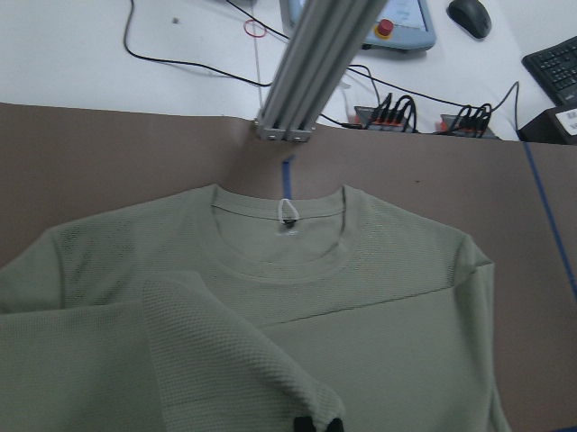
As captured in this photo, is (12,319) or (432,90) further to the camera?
(432,90)

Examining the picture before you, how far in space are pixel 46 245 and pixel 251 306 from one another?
0.206 metres

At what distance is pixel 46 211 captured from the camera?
41.4 centimetres

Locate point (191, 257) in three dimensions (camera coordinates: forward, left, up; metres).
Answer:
(0.435, 0.101, -0.041)

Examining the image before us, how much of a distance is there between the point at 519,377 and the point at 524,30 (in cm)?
85.8

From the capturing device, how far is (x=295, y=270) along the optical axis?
0.463m

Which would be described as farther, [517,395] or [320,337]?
[517,395]

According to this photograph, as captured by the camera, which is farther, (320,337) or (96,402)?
(320,337)

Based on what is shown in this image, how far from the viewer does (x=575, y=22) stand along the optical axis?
1.074m

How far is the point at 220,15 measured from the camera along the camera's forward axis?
2.413 feet

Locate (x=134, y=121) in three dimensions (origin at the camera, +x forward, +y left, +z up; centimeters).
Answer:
(48.3, 17.7, 11.2)

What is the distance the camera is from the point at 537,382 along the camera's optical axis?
0.491 m

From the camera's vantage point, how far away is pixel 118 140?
0.467m

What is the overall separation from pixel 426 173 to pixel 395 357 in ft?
0.845

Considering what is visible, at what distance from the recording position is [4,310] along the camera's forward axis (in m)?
0.367

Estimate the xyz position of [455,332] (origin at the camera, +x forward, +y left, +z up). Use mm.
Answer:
(486, -193, -133)

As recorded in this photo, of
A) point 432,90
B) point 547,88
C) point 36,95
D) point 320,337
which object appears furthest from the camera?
point 547,88

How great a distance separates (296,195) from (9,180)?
30.0cm

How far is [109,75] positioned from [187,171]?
0.867 ft

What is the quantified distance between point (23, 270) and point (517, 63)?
3.299 feet

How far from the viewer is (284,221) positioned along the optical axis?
481 millimetres

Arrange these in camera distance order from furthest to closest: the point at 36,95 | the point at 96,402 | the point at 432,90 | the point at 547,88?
the point at 547,88 > the point at 432,90 > the point at 36,95 > the point at 96,402

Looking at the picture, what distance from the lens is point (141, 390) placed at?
0.371 metres
